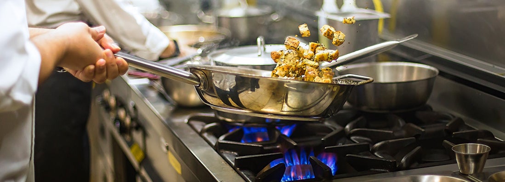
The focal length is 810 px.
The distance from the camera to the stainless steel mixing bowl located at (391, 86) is 1.89 metres.
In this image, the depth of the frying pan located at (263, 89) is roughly 1.68 metres.
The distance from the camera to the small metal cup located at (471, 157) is 1.55 metres.
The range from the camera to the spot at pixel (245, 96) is 1.70 metres.
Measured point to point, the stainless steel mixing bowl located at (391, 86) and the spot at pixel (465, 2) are 0.32 metres apart.
